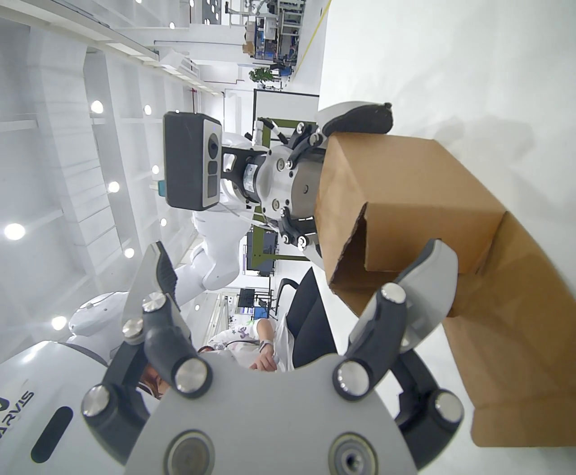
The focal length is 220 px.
**Who's farther from the camera here, pixel (96, 233) or pixel (377, 315)?
(A) pixel (96, 233) (B) pixel (377, 315)**
(A)

**What's the length of the vector from pixel (335, 227) to pixel (377, 315)?
(A) 0.04 m (B) 0.07 m (C) 0.03 m (D) 0.11 m**
(B)

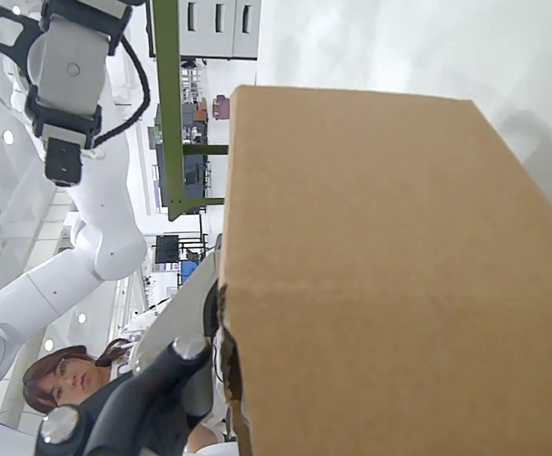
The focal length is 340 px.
**Who's farther from the camera here, pixel (174, 408) or pixel (417, 103)?
(A) pixel (417, 103) (B) pixel (174, 408)**
(A)

**What's the length of the vector from pixel (57, 216) to pixel (117, 347)?
(A) 3.14 m (B) 5.56 m**
(B)

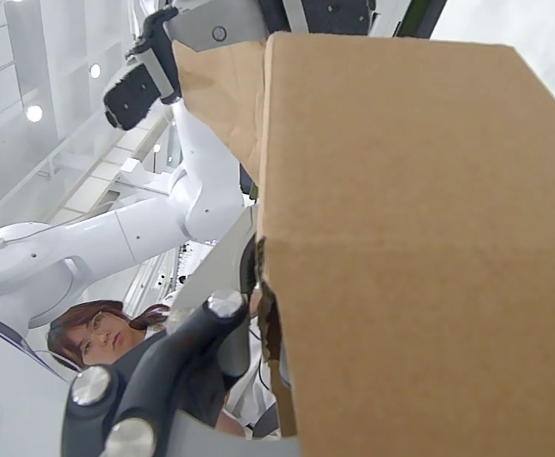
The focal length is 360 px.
**Who's farther from the camera here, pixel (51, 254) or pixel (414, 240)?
(A) pixel (51, 254) (B) pixel (414, 240)**
(A)

**What's the length of the vector from pixel (397, 371) to pixel (51, 254)?
(A) 0.36 m (B) 0.18 m (C) 0.26 m (D) 0.51 m**
(D)

